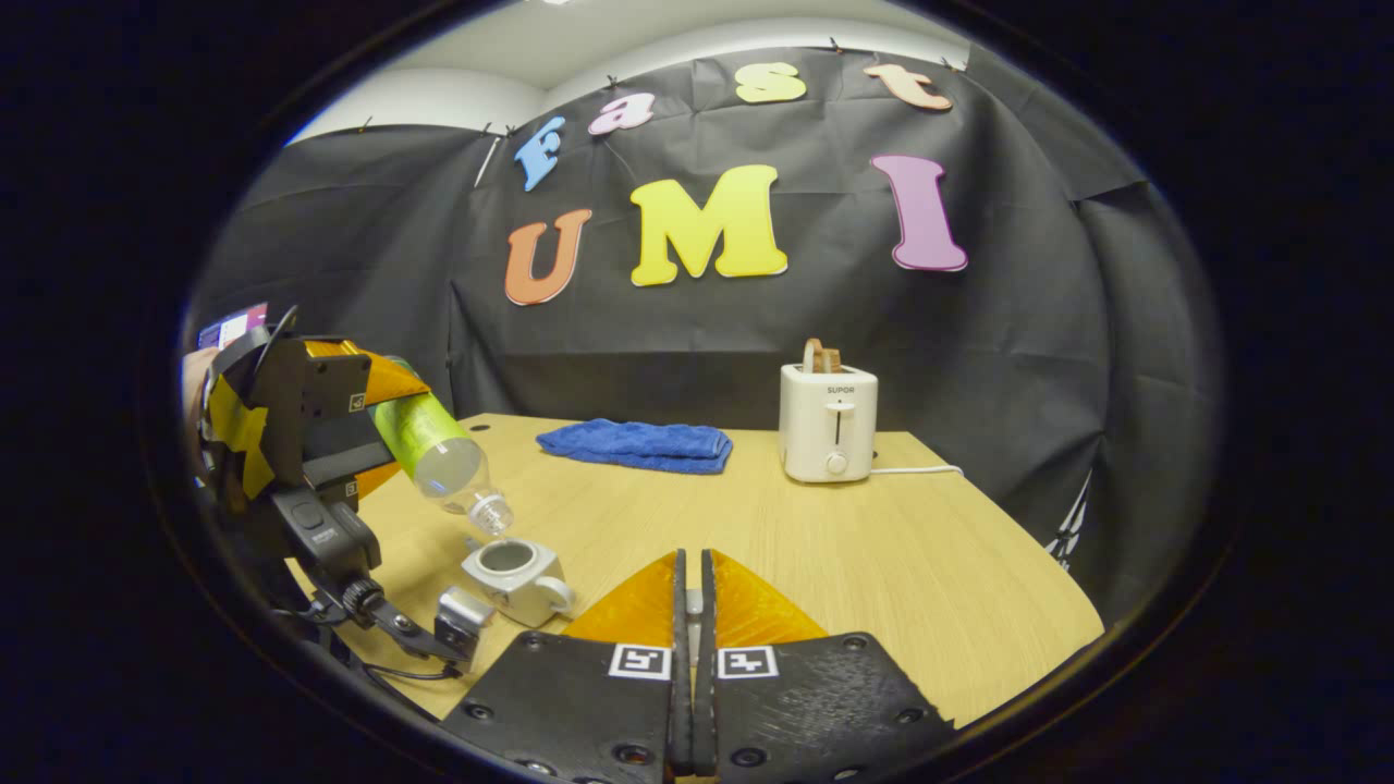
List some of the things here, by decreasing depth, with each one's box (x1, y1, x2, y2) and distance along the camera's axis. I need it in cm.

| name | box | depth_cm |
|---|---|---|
| orange letter | [505, 209, 592, 306] | 85.6 |
| yellow letter | [631, 164, 787, 286] | 62.7 |
| blue towel | [537, 419, 732, 474] | 54.8 |
| pink letter | [871, 155, 967, 271] | 47.6 |
| white toaster | [779, 364, 878, 482] | 42.4 |
| white mug | [462, 538, 575, 628] | 17.3 |

